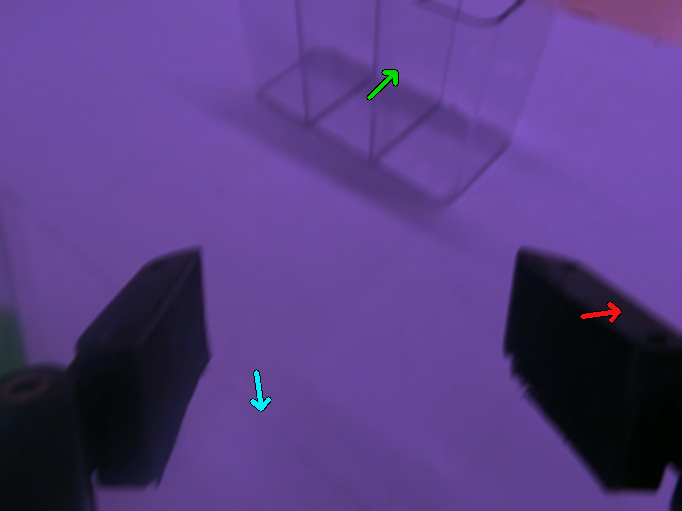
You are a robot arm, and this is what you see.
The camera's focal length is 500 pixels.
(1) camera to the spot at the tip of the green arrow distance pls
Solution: approx. 192 mm
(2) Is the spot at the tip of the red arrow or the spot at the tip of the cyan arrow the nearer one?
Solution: the spot at the tip of the red arrow
